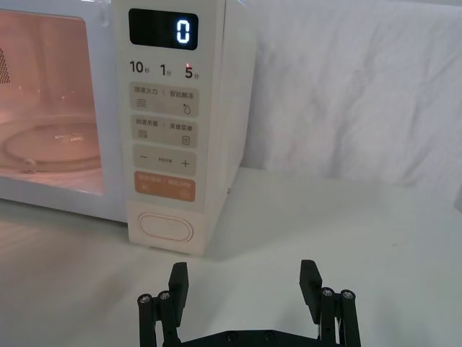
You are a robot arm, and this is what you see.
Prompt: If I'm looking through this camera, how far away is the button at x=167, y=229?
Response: The button at x=167, y=229 sits about 0.280 m away.

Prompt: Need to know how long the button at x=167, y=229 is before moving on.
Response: It's 0.057 m long.

